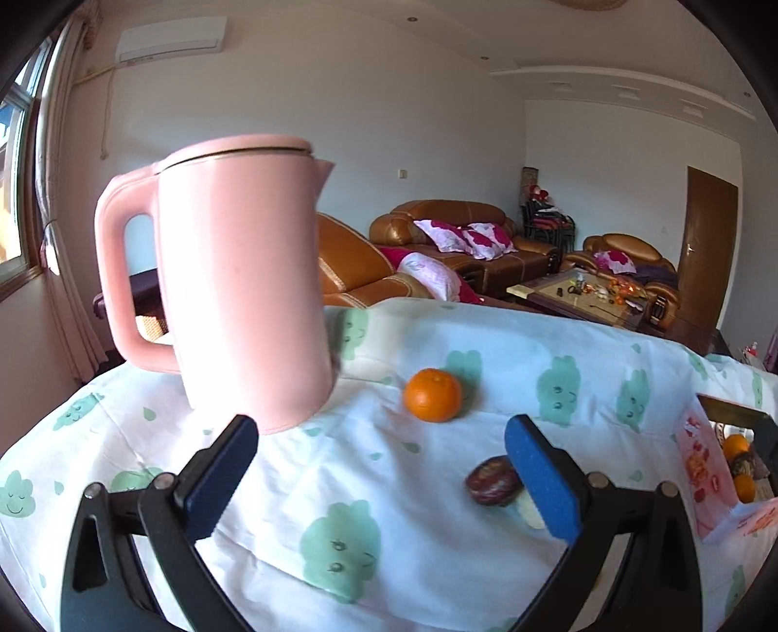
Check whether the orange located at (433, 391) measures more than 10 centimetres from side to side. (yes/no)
no
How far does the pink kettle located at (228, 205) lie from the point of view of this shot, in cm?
14.7 centimetres
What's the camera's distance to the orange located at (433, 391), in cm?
22.6 centimetres
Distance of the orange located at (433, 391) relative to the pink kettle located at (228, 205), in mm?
194 millimetres
